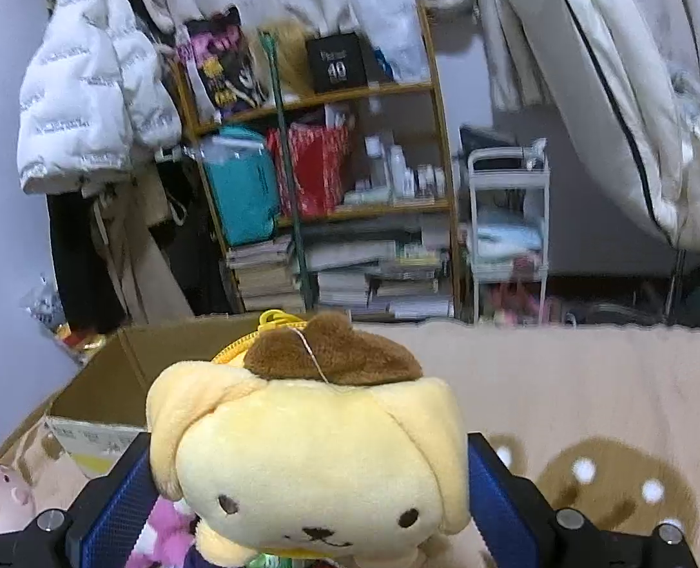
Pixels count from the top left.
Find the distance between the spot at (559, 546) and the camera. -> 6.0 centimetres
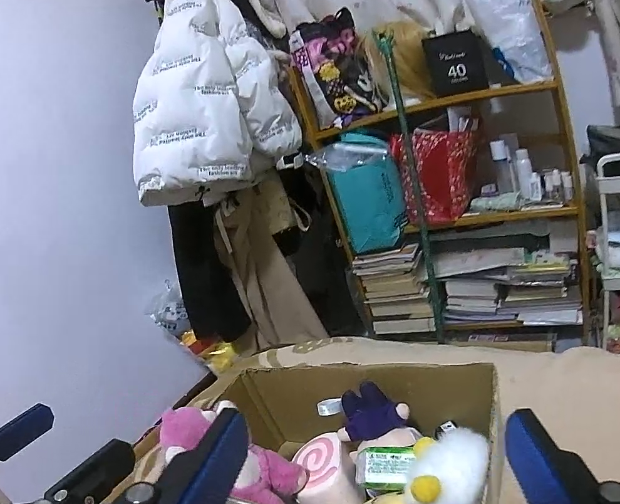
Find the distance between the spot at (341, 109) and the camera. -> 102.2 centimetres
